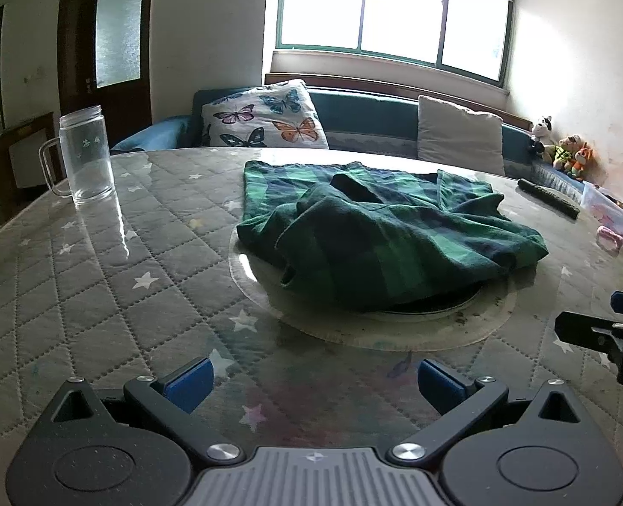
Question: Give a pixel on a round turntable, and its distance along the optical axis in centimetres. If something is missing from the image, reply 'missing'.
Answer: (477, 325), 24 centimeters

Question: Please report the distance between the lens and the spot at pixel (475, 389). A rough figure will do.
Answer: roughly 9 centimeters

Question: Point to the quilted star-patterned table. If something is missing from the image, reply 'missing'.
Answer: (100, 291)

